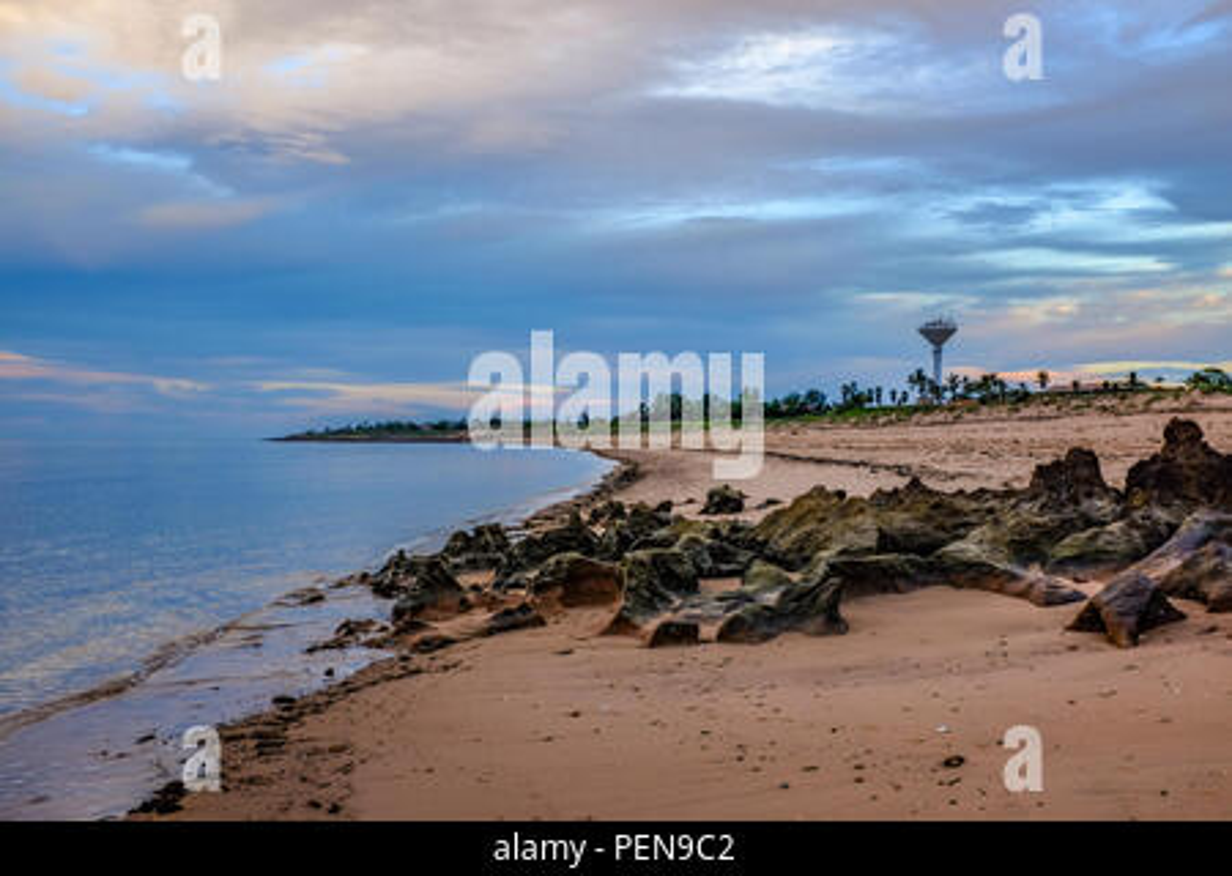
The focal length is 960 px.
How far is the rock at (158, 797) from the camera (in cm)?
630.3
